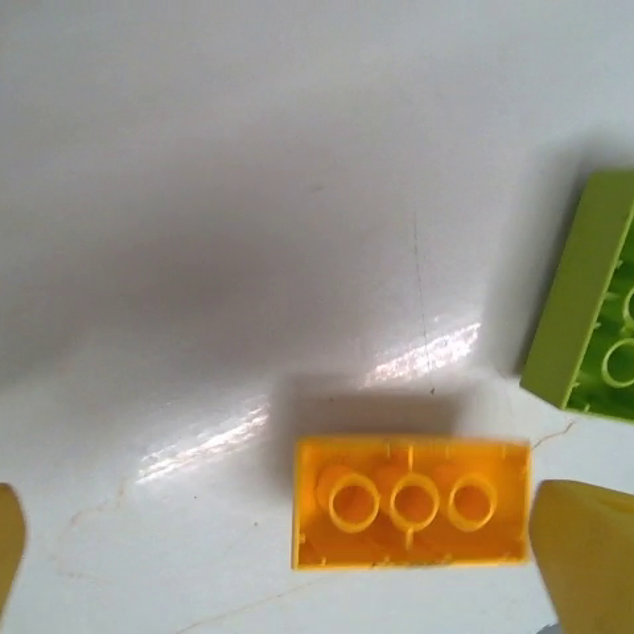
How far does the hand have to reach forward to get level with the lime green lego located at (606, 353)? 4.7 centimetres
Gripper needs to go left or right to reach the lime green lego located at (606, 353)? right
